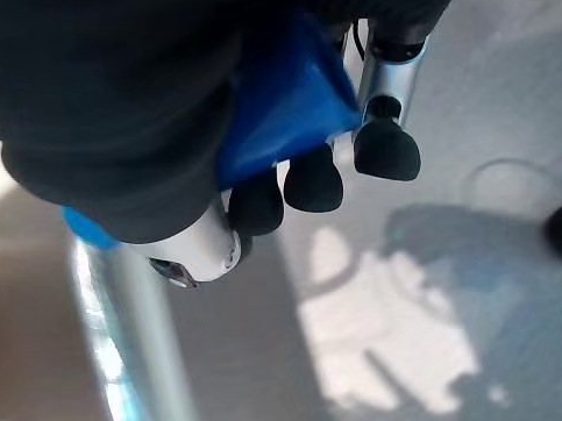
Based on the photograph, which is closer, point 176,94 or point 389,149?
point 176,94

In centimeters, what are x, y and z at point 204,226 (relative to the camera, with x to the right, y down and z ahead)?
(-2.1, 0.4, 9.7)

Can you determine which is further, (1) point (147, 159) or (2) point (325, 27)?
(2) point (325, 27)

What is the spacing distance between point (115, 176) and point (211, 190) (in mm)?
28

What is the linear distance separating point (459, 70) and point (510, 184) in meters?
0.152

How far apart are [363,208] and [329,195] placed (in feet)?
1.298

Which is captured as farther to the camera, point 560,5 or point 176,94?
point 560,5

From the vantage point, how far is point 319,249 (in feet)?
1.765

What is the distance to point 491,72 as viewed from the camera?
451mm

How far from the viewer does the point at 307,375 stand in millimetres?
541

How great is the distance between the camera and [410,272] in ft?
1.609

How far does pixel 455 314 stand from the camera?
1.542 ft

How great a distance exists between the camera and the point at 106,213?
0.241 ft

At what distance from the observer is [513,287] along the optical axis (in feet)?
1.463

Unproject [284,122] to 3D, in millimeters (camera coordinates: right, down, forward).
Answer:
(1, -22, 91)

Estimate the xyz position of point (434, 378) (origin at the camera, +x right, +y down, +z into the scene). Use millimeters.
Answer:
(197, 217, 480)

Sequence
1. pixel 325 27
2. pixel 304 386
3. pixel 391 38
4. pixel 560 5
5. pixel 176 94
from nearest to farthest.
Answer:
1. pixel 176 94
2. pixel 325 27
3. pixel 391 38
4. pixel 560 5
5. pixel 304 386

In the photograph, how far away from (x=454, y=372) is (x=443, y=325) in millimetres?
60

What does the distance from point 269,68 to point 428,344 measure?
0.487 m

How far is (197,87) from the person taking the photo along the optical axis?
0.062m

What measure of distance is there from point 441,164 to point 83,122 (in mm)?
481

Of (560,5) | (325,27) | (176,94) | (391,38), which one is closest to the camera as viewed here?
(176,94)

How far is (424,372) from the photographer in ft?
1.592
